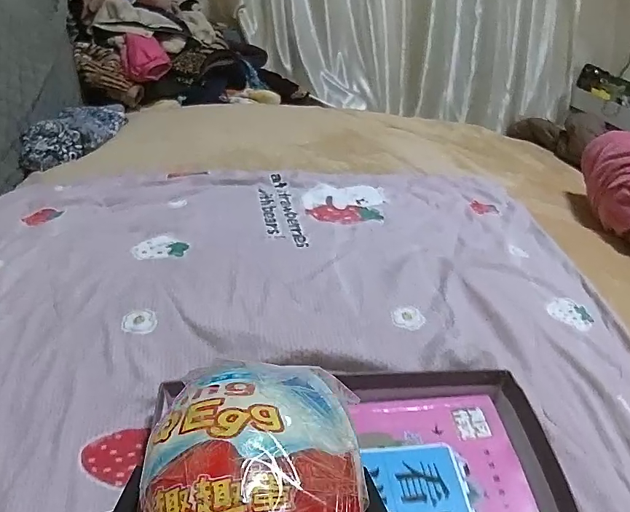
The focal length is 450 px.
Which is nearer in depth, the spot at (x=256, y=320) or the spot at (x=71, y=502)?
The spot at (x=71, y=502).
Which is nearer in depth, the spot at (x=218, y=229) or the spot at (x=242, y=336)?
The spot at (x=242, y=336).
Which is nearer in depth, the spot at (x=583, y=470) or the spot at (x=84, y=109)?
The spot at (x=583, y=470).
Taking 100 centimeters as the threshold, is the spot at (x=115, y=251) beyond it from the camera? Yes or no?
No.
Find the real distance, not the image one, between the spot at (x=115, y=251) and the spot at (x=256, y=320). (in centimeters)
22.9 centimeters.
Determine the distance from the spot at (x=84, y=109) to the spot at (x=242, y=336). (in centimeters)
114.7 centimeters.
